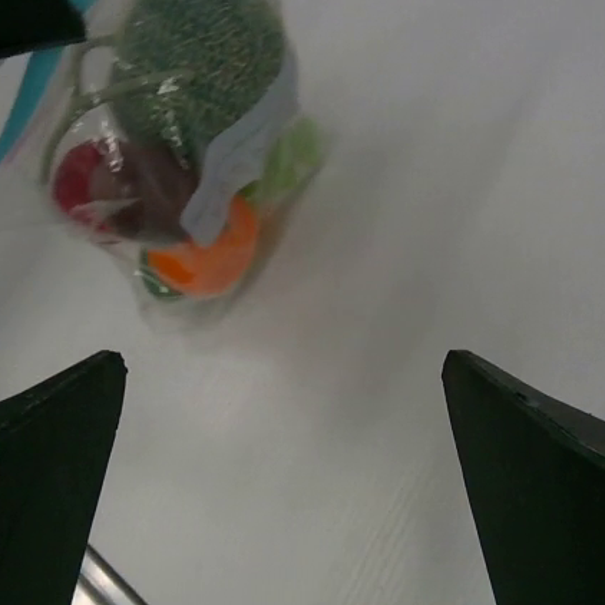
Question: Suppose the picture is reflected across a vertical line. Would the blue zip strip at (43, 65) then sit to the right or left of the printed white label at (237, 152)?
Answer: right

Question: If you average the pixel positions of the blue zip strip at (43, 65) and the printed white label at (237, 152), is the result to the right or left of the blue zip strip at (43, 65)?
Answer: right

